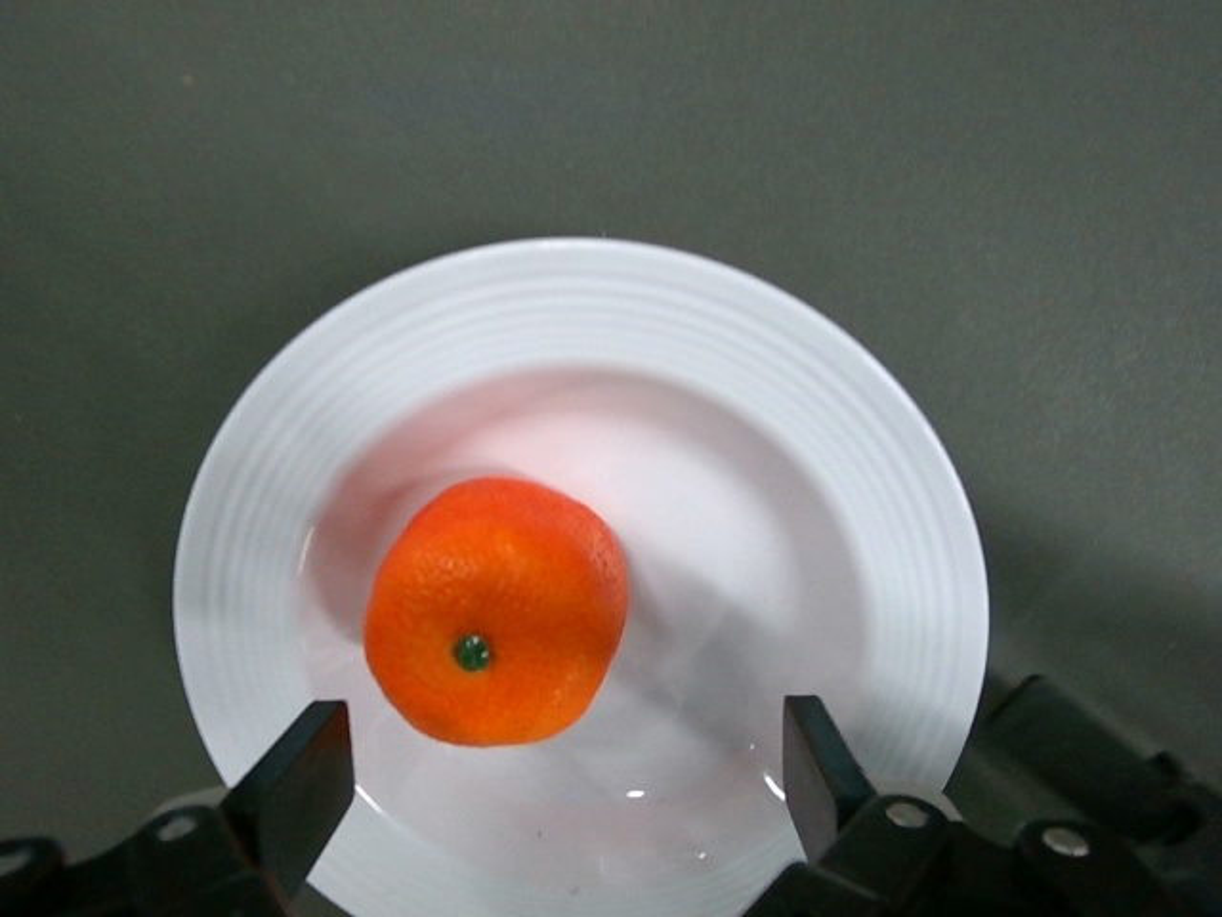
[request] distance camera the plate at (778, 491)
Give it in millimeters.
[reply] 202 mm.
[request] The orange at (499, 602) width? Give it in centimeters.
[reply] 6.2 cm.
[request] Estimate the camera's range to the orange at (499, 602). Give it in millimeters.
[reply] 173 mm.
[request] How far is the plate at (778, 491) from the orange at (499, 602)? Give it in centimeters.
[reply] 8.1 cm.
